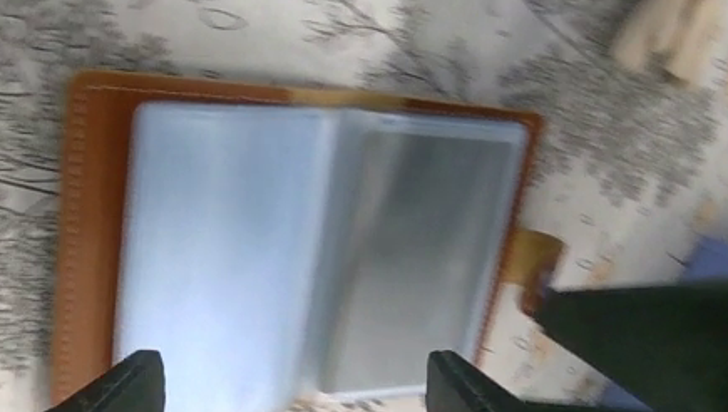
Query: Where along the depth axis is the spot at (5, 72), counting from the camera (millimetres)? No need to be exact.
Result: 163 millimetres
Query: Where along the depth axis is the spot at (213, 374), counting from the camera (millimetres)? No need to be exact.
Result: 209 millimetres
Query: Where along the depth axis is the spot at (645, 317), counting from the camera (millimetres)? No need to be exact.
Result: 220 millimetres
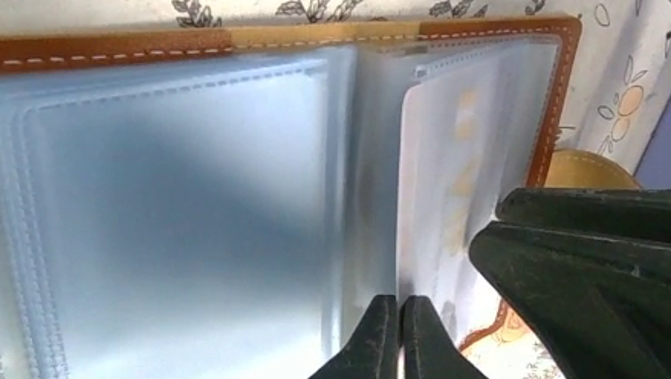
Query: Where along the depth axis is the spot at (642, 98), counting from the camera (millimetres)? No need to be exact.
Result: 211 millimetres
Query: Where along the depth axis is the spot at (624, 245), counting from the camera (millimetres)? No need to be exact.
Result: 141 millimetres
Query: Where along the depth axis is the spot at (465, 335), counting from the camera (millimetres)? No need to be exact.
Result: 189 millimetres
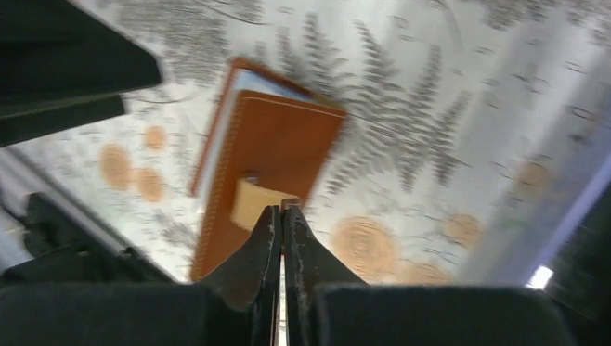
Query: Where along the depth axis is the spot at (333, 224), counting from the camera (millimetres)? No need to be exact.
Result: 248 millimetres
Query: Where along the depth axis is the spot at (470, 117), counting from the camera (millimetres)? No need to be exact.
Result: 204 millimetres
Query: Where along the depth axis is the spot at (160, 115), counting from the camera (millimetres)? No need to be exact.
Result: 294 millimetres
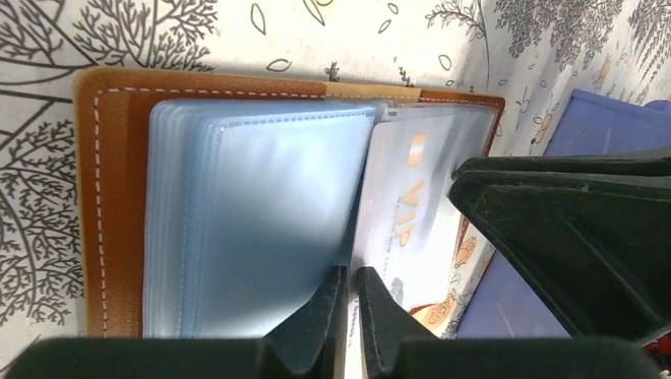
Query: Where along the depth axis is the spot at (115, 310), counting from the camera (millimetres)? No need to be exact.
Result: 106 millimetres
Query: Where along the depth axis is the spot at (644, 314), counting from the camera (millimetres)? No need to be exact.
Result: 131 millimetres
Query: Where along the depth axis is the spot at (632, 26), counting from the camera (millimetres)? No need to be exact.
Result: 248 millimetres
